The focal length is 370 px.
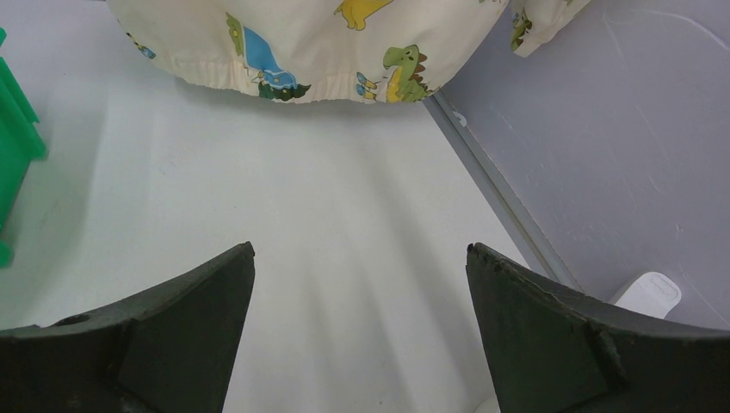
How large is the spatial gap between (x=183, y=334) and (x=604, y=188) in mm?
346

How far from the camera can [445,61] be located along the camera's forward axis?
30.1 cm

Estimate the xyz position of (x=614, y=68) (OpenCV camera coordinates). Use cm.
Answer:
(20.3, -11.3, 29.7)

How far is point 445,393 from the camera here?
220 mm

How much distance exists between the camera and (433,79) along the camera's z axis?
0.32 m

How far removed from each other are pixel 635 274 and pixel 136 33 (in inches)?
16.97

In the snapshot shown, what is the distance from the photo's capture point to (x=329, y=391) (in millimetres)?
208

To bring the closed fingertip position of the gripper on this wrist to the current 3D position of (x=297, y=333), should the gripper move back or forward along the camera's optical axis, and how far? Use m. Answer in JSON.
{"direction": "forward", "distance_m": 0.076}

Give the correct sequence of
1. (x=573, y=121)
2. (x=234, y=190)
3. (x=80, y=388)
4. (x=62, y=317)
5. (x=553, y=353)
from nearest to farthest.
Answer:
(x=80, y=388) → (x=553, y=353) → (x=62, y=317) → (x=234, y=190) → (x=573, y=121)

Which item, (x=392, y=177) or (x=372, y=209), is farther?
(x=392, y=177)

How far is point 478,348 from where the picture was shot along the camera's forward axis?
0.24 metres

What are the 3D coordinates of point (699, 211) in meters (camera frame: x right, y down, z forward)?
(0.236, 0.002, 0.259)

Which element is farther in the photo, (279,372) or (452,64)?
(452,64)

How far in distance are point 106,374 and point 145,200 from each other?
0.754 feet

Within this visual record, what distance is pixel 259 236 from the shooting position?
26.4 cm

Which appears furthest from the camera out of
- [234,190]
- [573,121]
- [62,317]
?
[573,121]

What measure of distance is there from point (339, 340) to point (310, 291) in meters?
0.04

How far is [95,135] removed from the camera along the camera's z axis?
292 millimetres

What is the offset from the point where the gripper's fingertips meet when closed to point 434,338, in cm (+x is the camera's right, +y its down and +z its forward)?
(4.8, 6.8, 9.2)

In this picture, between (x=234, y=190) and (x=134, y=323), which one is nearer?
(x=134, y=323)

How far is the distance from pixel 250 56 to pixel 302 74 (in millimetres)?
41

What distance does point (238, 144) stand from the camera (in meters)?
0.32

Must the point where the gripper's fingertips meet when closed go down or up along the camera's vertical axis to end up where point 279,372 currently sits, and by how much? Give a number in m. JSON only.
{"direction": "down", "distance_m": 0.077}

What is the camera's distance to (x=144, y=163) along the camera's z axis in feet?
0.93

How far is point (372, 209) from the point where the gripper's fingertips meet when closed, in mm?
152

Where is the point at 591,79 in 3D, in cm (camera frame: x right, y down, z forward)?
(19.5, -11.0, 31.5)

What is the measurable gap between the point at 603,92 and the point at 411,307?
24.2 centimetres
